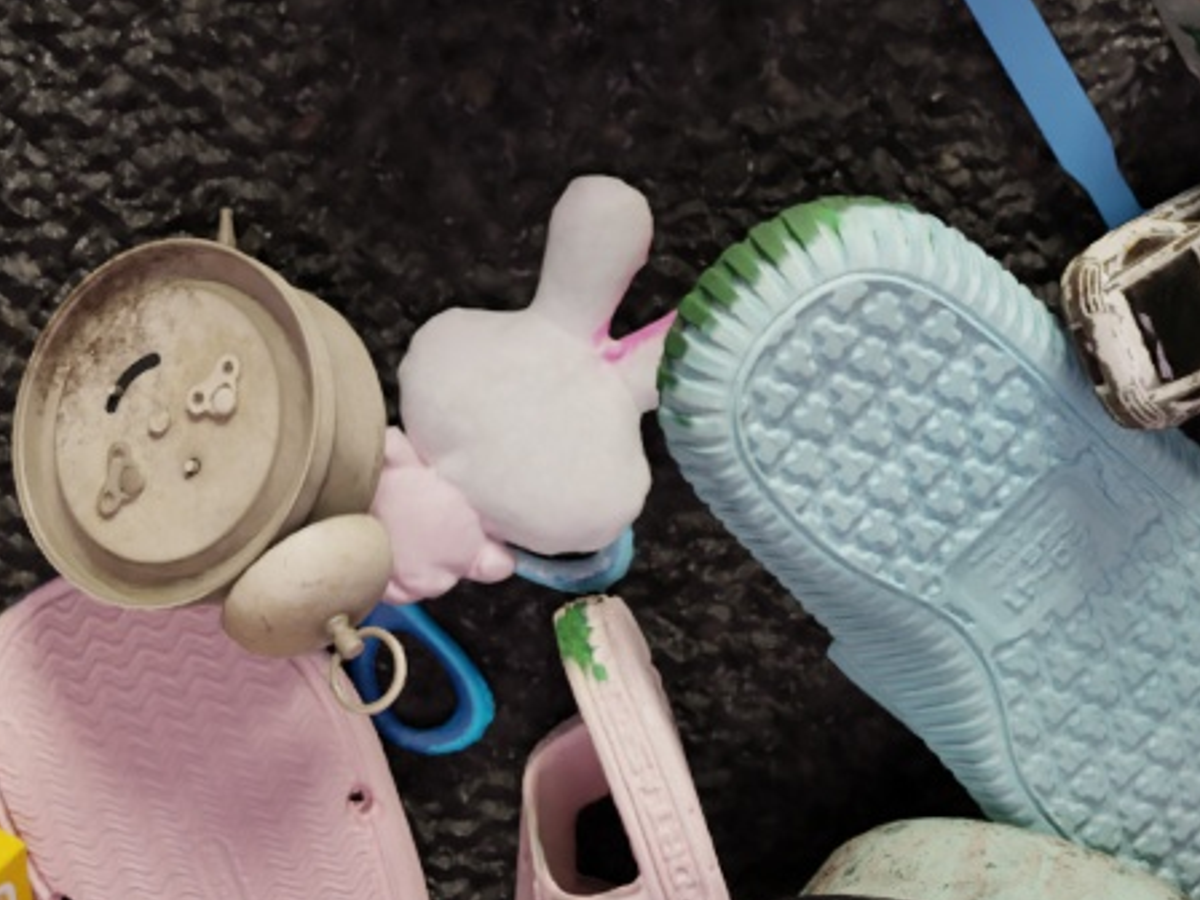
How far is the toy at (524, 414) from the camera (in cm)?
64.9
